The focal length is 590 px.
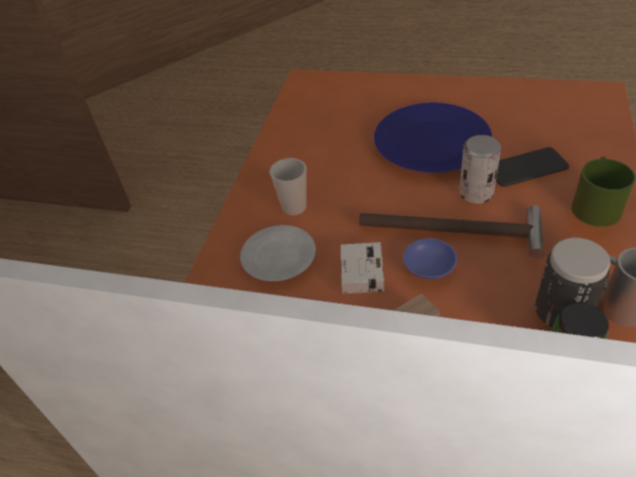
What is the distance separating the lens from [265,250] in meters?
1.120

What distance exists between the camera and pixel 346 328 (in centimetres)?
45.4

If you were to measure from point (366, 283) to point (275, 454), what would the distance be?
15.96 inches

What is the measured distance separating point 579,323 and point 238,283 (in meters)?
0.567

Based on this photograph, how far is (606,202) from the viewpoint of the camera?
104.4 centimetres

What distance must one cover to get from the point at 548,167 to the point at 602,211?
17.6 centimetres

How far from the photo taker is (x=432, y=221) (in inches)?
43.39

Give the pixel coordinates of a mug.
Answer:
[599, 200]

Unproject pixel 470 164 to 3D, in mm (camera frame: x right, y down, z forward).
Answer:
(283, -137, 1095)

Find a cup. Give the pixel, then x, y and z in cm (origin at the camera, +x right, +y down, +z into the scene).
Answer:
(291, 188), at (-5.0, -9.5, 112.6)

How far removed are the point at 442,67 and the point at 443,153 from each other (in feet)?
5.557

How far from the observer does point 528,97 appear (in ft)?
4.565

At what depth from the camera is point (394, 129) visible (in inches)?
52.69

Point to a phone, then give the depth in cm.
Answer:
[530,167], 120.7 cm

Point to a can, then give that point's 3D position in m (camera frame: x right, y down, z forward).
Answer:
[479,168], at (0.298, -0.128, 1.092)

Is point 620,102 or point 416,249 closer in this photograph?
point 416,249

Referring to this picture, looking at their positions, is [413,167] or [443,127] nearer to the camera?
[413,167]

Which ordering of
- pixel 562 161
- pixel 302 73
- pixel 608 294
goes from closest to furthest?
pixel 608 294 < pixel 562 161 < pixel 302 73

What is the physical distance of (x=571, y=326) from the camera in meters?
0.832

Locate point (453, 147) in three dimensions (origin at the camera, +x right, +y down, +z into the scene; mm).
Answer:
(294, -198, 1282)

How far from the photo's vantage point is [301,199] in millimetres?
1160
